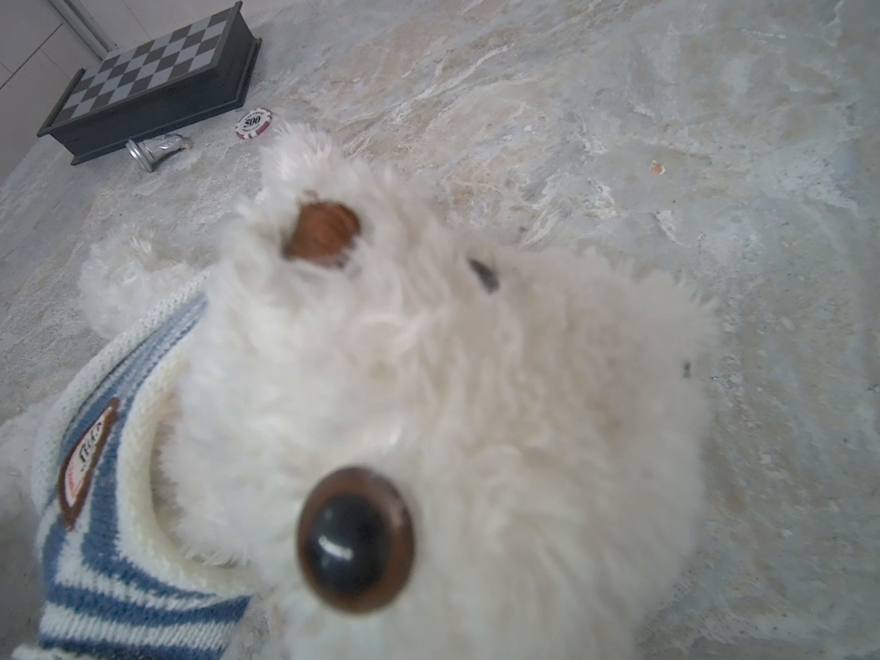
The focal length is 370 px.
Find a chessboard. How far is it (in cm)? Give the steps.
Location: (178, 80)
Endpoints: (51, 135), (259, 45)
Span in the image = √((259 - 51)² + (135 - 45)²) = 227 px
True span ≈ 25.5 cm
Depth = focal length × true span / span in the image = 370 × 25.5 / 227 = 41.6 cm
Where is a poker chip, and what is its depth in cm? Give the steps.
Location: (257, 120)
Endpoints: (237, 135), (269, 110)
Span in the image = √((269 - 237)² + (135 - 110)²) = 41 px
True span ≈ 4.0 cm
Depth = focal length × true span / span in the image = 370 × 4.0 / 41 = 36.1 cm
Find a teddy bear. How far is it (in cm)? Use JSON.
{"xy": [342, 397], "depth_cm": 6.6}
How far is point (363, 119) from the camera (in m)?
0.335
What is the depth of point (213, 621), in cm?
12.4
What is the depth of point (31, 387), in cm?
31.1
